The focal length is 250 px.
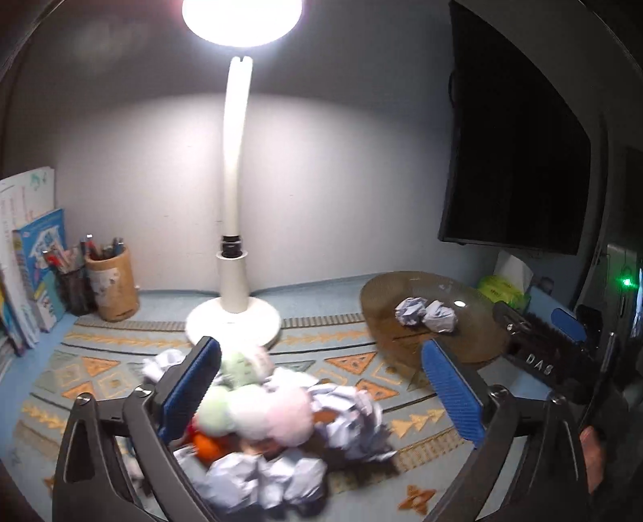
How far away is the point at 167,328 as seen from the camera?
36.0 centimetres

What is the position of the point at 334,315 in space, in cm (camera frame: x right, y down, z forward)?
(2.5, 10.3, 46.1)

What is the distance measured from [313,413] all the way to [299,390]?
0.024 metres

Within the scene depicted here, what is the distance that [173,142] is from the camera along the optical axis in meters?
0.345

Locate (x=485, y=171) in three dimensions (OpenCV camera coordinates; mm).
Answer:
(324, -180, 392)

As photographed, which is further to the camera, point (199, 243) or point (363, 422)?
point (199, 243)

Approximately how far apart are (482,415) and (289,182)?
17.07 inches

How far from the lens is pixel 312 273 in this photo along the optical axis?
511 millimetres

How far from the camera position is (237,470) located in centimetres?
13.2

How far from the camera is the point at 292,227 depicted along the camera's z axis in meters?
0.464

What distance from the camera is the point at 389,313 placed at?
463 mm

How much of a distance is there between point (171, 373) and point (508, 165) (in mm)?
618

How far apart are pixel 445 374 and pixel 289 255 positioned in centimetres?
41.8

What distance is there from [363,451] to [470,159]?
18.98 inches

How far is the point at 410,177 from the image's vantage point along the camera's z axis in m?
0.482

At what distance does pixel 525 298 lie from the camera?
47.4 centimetres

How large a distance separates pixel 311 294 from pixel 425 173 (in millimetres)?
361

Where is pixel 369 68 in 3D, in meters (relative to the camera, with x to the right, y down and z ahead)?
(0.095, -0.379, 0.373)

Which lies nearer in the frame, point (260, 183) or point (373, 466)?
point (373, 466)

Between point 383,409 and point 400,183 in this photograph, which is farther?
point 400,183

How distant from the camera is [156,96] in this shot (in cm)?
29.8

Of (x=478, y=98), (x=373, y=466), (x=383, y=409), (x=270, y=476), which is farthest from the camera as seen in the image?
(x=478, y=98)

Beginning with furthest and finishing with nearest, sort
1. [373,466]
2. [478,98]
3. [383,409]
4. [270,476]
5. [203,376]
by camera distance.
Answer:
[478,98] > [383,409] > [373,466] > [270,476] > [203,376]
